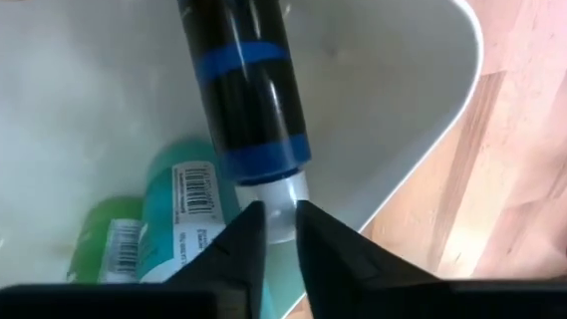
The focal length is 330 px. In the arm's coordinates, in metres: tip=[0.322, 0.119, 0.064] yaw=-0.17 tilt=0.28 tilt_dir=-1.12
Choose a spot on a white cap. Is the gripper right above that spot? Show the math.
White cap: at (281, 192)
Going straight down, the gripper lands at: (288, 216)
Error right in the image ≈ -0.002 m
Error up in the image ≈ 0.009 m
Image right, in the arm's axes = (cos(yaw), sin(yaw)) = (cos(-0.17), sin(-0.17)) = (0.986, -0.169)
Image up, in the arm's axes = (-sin(yaw), cos(yaw)) = (0.169, 0.986)
Move = error right × image right + error up × image up = -0.002 × (0.986, -0.169) + 0.009 × (0.169, 0.986) = (0.000, 0.009) m
Goal = tip + move = (0.322, 0.119) + (0.000, 0.009) = (0.322, 0.128) m
Distance to move = √(0.000² + 0.009²) = 0.009 m
Lined up (within 0.02 m)? 0.009 < 0.02, so yes
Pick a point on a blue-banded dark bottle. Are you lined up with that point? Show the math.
Blue-banded dark bottle: at (230, 13)
Going straight down, the gripper lands at: (288, 216)
Error right in the image ≈ -0.013 m
Error up in the image ≈ 0.059 m
Image right, in the arm's axes = (cos(yaw), sin(yaw)) = (cos(-0.17), sin(-0.17)) = (0.986, -0.169)
Image up, in the arm's axes = (-sin(yaw), cos(yaw)) = (0.169, 0.986)
Move = error right × image right + error up × image up = -0.013 × (0.986, -0.169) + 0.059 × (0.169, 0.986) = (-0.003, 0.060) m
Goal = tip + move = (0.322, 0.119) + (-0.003, 0.060) = (0.319, 0.179) m
Distance to move = √((-0.003)² + 0.060²) = 0.060 m
Lined up (within 0.02 m)? 0.060 ≥ 0.02, so no
